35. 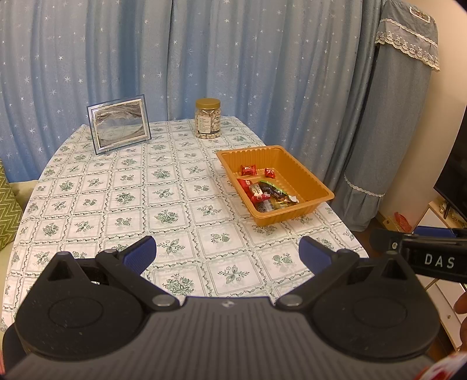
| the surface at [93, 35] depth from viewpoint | 63.9cm |
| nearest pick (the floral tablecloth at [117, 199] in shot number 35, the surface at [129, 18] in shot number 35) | the floral tablecloth at [117, 199] in shot number 35 |
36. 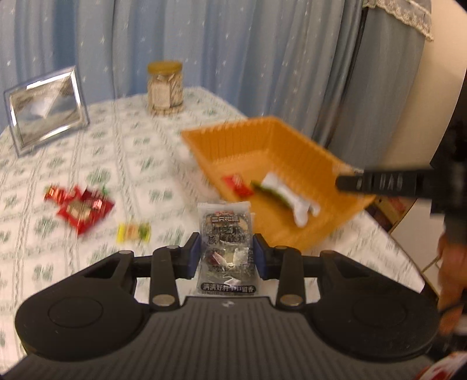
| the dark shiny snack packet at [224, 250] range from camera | 14.0cm |
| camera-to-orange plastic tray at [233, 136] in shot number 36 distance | 40.4cm |
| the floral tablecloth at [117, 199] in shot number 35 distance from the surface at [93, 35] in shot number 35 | 75.4cm |
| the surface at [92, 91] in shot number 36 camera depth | 59.0cm |
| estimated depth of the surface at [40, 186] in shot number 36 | 30.1cm |
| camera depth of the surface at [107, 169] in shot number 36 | 35.8cm |
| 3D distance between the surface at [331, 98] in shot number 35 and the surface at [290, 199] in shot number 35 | 107.4cm |
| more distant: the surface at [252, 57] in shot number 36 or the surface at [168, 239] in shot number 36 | the surface at [252, 57] in shot number 36 |
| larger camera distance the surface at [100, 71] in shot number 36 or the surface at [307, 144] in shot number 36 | the surface at [100, 71] in shot number 36 |
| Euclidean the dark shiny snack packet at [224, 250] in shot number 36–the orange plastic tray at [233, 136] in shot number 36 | 29.7cm |
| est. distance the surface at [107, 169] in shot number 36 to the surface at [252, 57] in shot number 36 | 80.3cm |
